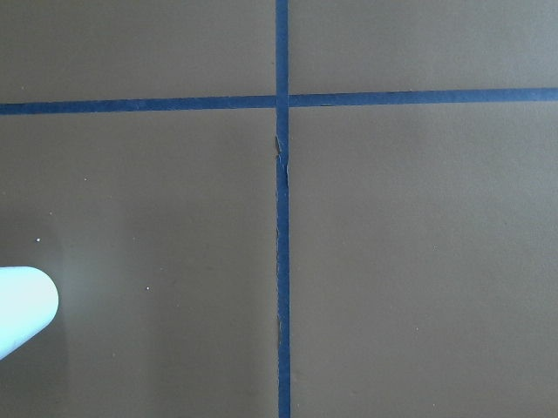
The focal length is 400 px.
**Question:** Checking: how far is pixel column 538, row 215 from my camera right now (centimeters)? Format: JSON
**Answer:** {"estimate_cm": 32.2}

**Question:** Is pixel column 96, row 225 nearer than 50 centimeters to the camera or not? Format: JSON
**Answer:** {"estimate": true}

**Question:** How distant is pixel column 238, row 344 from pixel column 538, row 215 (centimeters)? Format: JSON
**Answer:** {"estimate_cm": 26.6}

